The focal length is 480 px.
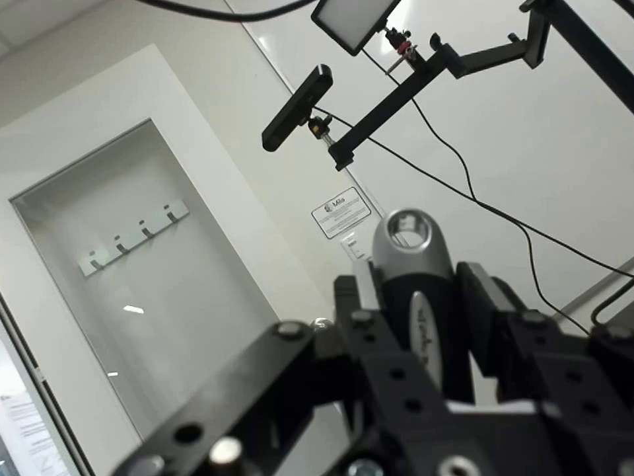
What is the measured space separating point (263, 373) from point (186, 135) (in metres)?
1.706

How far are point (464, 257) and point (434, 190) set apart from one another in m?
0.262

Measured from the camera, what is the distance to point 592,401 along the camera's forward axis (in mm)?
90

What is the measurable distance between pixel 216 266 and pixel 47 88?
999 millimetres

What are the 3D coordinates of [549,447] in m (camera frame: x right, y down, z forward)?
(0.042, 0.038, 0.087)

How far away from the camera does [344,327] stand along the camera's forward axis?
4.82 inches

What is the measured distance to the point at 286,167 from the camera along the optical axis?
1770 millimetres

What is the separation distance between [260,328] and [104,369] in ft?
1.740

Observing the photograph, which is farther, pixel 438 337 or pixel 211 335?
pixel 211 335

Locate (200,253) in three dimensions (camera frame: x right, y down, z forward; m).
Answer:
(-0.415, 0.055, 1.737)

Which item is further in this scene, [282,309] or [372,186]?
[372,186]

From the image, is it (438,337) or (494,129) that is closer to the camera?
(438,337)

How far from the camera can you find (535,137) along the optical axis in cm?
174.5

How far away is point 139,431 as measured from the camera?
158.2 centimetres

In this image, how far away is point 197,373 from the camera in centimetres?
168.4

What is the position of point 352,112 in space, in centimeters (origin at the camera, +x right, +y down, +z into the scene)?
(13.4, -46.7, 179.6)

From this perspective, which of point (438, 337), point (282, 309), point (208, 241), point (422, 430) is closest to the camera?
point (422, 430)

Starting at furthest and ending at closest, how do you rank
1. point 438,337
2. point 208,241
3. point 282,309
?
point 208,241
point 282,309
point 438,337

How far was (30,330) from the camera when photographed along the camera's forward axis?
1649 mm

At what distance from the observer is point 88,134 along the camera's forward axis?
5.785 ft

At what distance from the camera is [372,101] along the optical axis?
1792 mm

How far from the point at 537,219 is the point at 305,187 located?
0.832 meters

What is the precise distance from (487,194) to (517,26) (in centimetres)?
69.9
